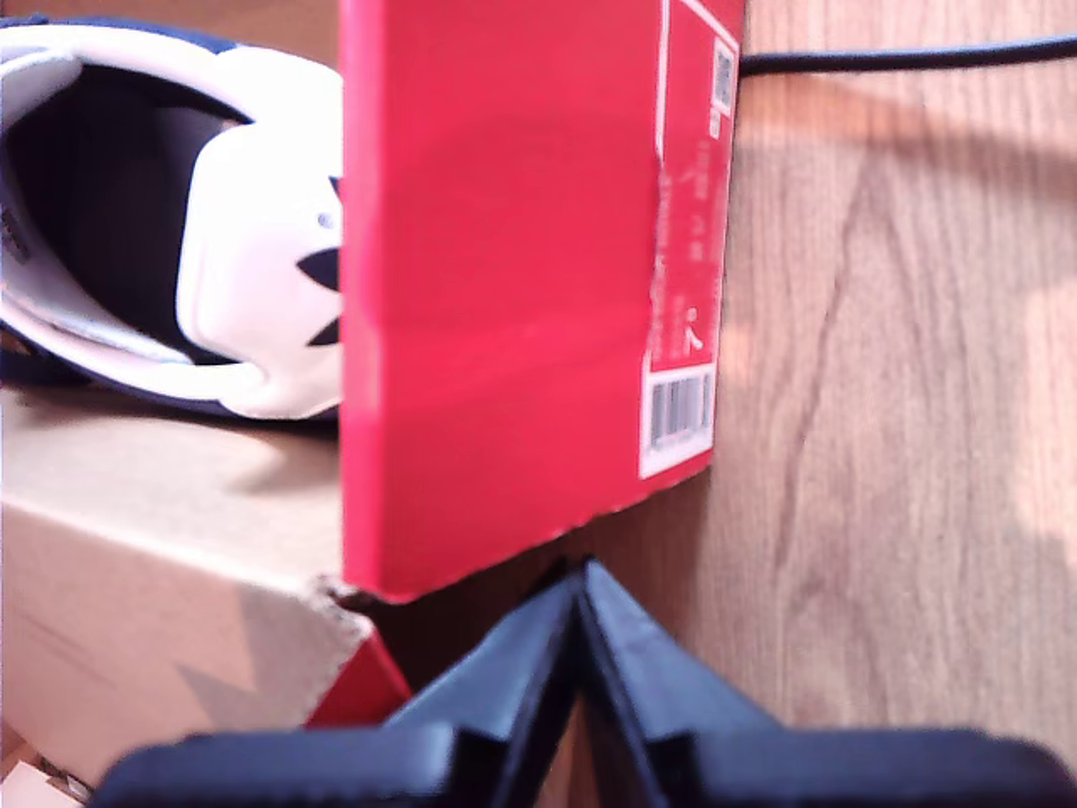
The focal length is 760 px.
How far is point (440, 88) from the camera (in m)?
0.084
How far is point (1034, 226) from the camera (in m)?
0.145
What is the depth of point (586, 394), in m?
0.115
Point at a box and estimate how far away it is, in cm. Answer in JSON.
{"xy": [541, 147], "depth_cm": 10.1}
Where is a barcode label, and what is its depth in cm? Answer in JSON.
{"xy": [679, 404], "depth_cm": 15.2}
